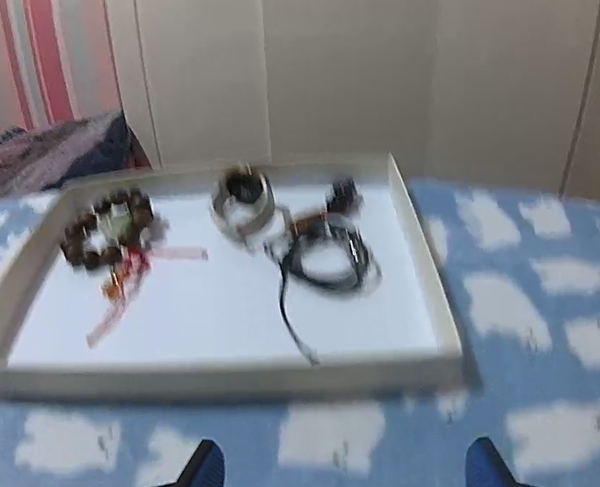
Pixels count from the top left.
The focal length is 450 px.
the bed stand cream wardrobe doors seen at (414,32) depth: 944 millimetres
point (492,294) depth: 302 millimetres
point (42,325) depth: 302 millimetres
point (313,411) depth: 237 millimetres
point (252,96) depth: 1077 millimetres
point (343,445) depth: 218 millimetres
